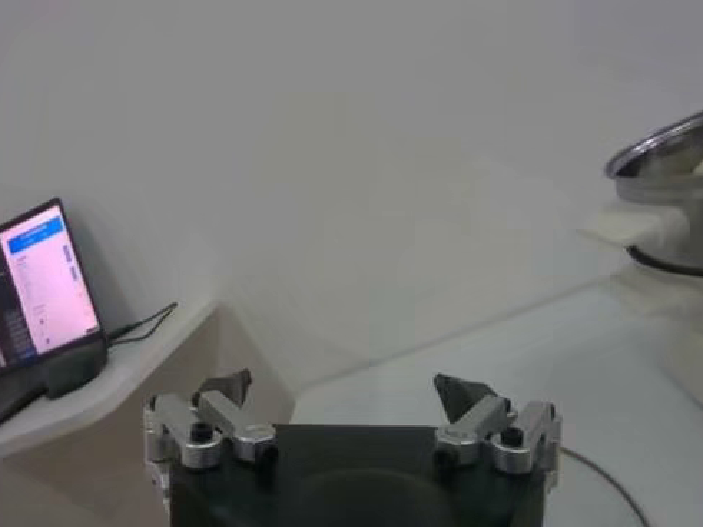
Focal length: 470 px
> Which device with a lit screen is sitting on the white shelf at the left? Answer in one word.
Laptop
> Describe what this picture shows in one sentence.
A two-fingered robot gripper is pointed toward a white wall and white surface, with a lit screen on a shelf at the left and a round, silver-rimmed appliance partly in view at the right.
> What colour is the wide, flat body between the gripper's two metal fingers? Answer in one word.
Black
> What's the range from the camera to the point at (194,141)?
69.9 centimeters
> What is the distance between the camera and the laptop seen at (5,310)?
74.0 centimeters
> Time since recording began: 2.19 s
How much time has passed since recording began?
2.19 seconds
